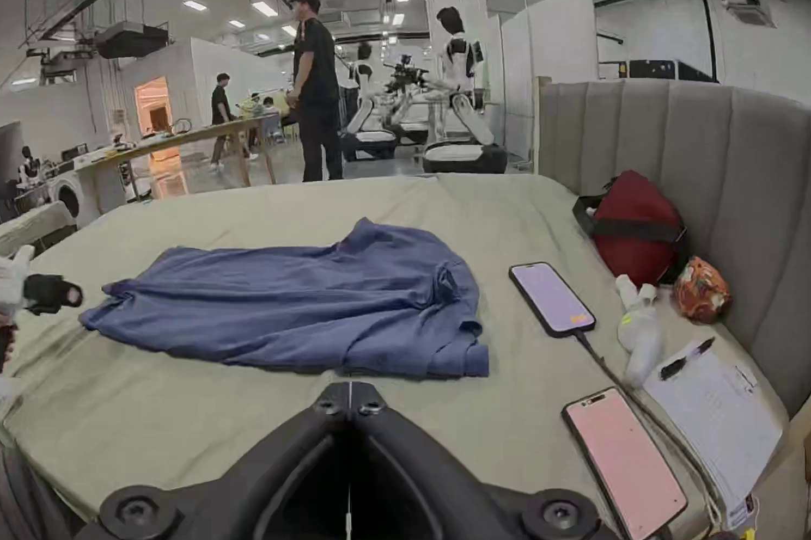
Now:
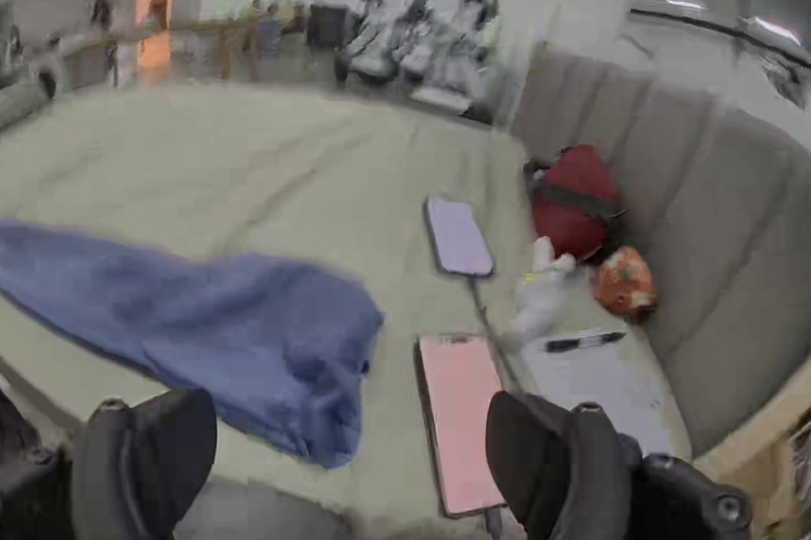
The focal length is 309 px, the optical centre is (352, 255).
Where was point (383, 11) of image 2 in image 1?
[373, 82]
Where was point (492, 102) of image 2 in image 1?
[501, 144]
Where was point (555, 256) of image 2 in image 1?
[637, 288]
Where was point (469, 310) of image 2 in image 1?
[590, 364]
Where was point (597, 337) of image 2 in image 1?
[696, 349]
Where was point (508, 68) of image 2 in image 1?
[504, 104]
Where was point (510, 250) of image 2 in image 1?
[598, 294]
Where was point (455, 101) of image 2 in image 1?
[468, 153]
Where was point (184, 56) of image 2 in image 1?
[195, 157]
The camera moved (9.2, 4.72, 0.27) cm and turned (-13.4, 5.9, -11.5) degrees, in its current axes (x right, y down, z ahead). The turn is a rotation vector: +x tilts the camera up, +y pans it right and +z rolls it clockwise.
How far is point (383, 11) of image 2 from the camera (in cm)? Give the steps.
Match in image 1: (373, 82)
Lens distortion: too large to triangulate
Estimated depth ≈ 284.0 cm
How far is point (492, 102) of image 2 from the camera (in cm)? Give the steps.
Match in image 1: (501, 144)
Lens distortion: too large to triangulate
Estimated depth ≈ 364.9 cm
